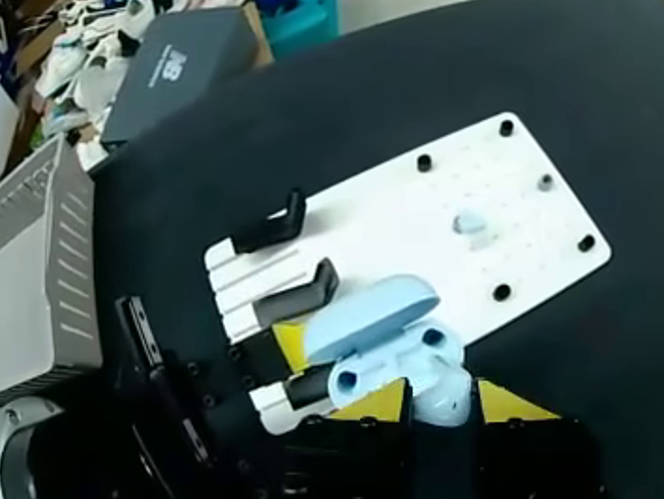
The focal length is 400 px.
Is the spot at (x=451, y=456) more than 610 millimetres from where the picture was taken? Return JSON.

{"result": false}

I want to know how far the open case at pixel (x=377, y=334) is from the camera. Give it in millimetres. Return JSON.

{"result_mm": 128}

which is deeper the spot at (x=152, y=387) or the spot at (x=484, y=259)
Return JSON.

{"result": "spot at (x=484, y=259)"}

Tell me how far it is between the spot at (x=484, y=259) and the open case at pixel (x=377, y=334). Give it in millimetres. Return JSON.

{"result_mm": 178}

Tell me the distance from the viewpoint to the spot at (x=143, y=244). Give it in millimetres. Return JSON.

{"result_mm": 364}

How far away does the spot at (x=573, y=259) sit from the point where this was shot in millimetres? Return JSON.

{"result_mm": 259}

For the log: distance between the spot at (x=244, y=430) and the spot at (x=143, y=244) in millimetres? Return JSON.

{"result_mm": 199}

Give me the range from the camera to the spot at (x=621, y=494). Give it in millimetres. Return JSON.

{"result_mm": 197}

